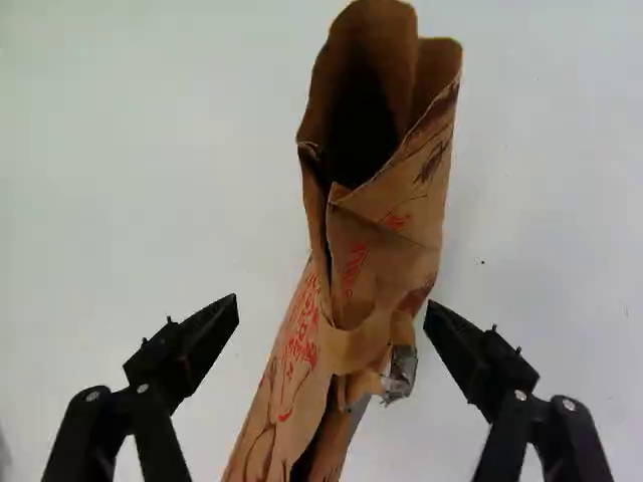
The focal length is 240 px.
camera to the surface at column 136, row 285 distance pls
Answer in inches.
~24.1 inches

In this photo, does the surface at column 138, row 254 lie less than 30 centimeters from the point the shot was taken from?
No

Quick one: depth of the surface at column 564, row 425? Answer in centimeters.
~9.1 centimeters

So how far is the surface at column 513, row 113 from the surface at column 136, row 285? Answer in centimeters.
~89.3 centimeters

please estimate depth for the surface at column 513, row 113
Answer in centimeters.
~39.7 centimeters

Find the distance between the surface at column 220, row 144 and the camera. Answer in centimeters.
~53.8 centimeters

